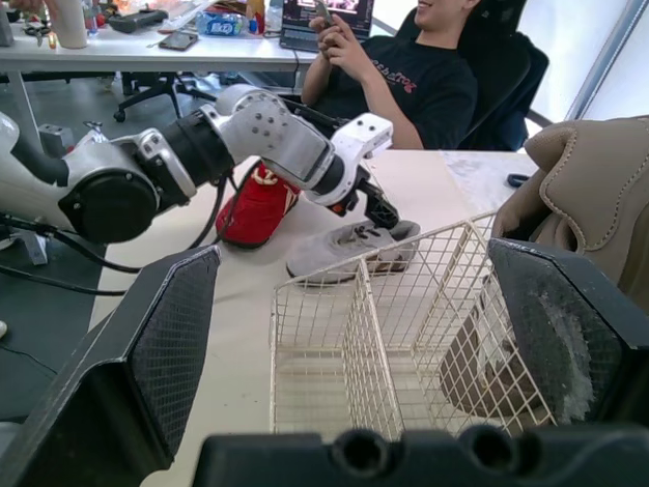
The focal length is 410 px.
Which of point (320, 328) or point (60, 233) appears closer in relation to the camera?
point (60, 233)

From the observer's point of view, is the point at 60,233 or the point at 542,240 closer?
the point at 542,240

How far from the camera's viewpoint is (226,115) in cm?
34.2

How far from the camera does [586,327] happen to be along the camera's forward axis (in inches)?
2.62

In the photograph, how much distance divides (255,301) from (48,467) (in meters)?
0.386

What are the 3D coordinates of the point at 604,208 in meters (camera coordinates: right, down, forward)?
(0.110, -0.014, 0.155)

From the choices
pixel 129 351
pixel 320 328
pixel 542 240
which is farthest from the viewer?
pixel 320 328

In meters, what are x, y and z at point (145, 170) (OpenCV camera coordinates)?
(-0.142, -0.058, 0.320)

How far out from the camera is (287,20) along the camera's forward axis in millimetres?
1262

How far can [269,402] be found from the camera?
0.353 metres

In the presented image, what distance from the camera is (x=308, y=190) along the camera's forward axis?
42.7cm

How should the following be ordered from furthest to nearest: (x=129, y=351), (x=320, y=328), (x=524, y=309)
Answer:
(x=320, y=328), (x=524, y=309), (x=129, y=351)

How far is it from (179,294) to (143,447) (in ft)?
0.086

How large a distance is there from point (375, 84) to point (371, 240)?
563 millimetres

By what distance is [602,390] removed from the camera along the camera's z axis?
64 millimetres

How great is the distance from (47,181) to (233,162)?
14.0 centimetres

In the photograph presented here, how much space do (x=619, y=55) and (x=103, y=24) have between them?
4.571 ft

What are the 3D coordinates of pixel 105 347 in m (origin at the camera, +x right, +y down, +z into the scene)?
(-0.033, 0.016, 0.060)

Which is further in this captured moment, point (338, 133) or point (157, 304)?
point (338, 133)

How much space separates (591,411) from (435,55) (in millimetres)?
1042

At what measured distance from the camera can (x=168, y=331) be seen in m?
0.071

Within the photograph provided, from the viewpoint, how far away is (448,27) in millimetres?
946

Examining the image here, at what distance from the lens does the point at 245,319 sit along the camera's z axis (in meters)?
0.416
